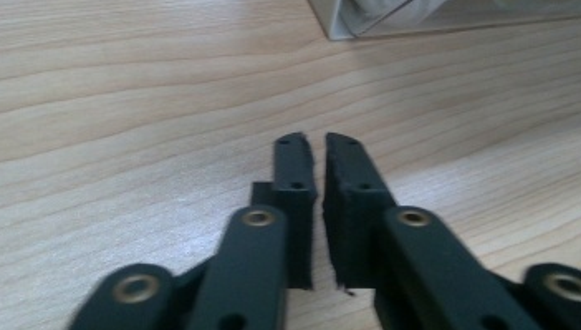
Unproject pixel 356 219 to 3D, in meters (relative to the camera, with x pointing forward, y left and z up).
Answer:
(0.081, -0.015, -0.012)

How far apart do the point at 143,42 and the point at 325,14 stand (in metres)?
0.080

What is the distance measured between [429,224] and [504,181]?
0.097m

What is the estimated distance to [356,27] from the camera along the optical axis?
162mm

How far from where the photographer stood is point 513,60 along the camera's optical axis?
0.619ft

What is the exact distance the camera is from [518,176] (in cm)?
15.1

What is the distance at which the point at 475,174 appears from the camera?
0.147 metres

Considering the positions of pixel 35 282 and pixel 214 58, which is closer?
pixel 35 282

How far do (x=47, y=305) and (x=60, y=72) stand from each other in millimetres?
81

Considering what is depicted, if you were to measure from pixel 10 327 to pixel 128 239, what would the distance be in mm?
35

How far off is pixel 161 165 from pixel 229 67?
0.051 metres

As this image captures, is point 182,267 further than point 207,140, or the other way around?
point 207,140

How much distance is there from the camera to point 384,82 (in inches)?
6.37

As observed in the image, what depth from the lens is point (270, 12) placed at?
167 millimetres

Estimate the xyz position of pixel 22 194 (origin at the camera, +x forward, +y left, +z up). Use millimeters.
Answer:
(108, 81, -9)

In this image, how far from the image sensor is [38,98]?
12.4 centimetres

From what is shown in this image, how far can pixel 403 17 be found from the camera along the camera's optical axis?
6.23 inches

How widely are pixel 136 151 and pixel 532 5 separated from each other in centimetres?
22.5

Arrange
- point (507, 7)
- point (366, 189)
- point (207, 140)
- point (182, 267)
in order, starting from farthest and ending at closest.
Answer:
point (507, 7) → point (207, 140) → point (182, 267) → point (366, 189)

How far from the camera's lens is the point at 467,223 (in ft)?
0.443

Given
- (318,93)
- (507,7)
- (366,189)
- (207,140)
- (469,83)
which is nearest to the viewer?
(366,189)

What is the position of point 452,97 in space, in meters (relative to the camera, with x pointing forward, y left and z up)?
(0.166, -0.075, 0.031)

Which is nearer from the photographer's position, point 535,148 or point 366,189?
point 366,189
